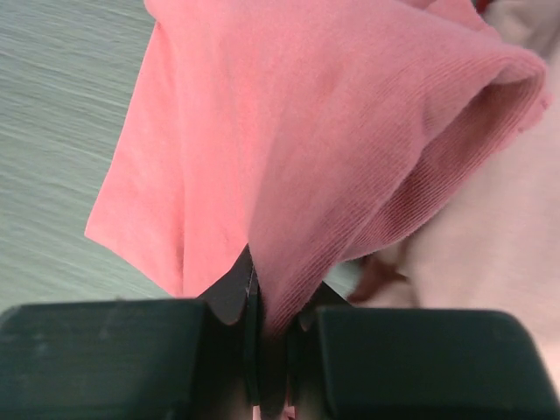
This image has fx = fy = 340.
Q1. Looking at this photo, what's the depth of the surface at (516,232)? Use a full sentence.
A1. Measured from the camera, the surface at (516,232) is 0.162 m away.

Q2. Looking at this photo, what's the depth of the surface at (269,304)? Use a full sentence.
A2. Measured from the camera, the surface at (269,304) is 0.088 m away.

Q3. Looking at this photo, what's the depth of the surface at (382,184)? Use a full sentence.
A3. Measured from the camera, the surface at (382,184) is 0.081 m away.

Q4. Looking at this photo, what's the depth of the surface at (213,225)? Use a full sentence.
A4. Measured from the camera, the surface at (213,225) is 0.226 m away.

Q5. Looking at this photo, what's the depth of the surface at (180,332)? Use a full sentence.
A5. Measured from the camera, the surface at (180,332) is 0.037 m away.

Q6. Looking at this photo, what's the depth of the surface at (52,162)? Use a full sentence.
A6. Measured from the camera, the surface at (52,162) is 0.277 m away.

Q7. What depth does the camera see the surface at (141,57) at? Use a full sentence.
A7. The distance from the camera to the surface at (141,57) comes out to 0.252 m.

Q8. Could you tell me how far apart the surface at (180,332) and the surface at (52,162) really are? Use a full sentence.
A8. The straight-line distance between the surface at (180,332) and the surface at (52,162) is 0.302 m.

